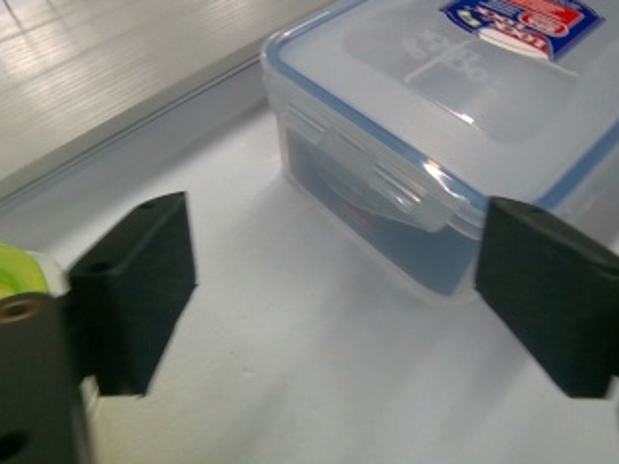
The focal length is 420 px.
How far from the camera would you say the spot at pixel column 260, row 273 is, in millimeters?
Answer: Around 182 mm.
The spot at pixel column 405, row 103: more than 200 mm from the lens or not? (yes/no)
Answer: no
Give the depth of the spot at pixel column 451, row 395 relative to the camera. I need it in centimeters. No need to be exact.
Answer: I'd say 15 cm.
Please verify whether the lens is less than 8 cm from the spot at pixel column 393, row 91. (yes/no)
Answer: no
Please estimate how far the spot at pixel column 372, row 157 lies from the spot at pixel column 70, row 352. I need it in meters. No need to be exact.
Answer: Roughly 0.11 m in a straight line.
